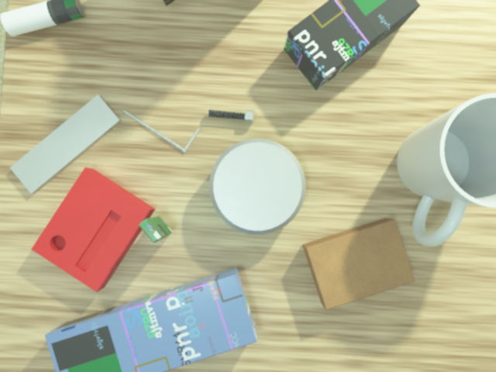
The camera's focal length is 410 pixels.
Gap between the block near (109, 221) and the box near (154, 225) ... 5 mm
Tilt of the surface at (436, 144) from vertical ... 2 deg
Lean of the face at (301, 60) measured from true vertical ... 0 deg
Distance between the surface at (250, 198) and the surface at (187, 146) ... 84 mm
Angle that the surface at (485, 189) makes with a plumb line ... 4 deg
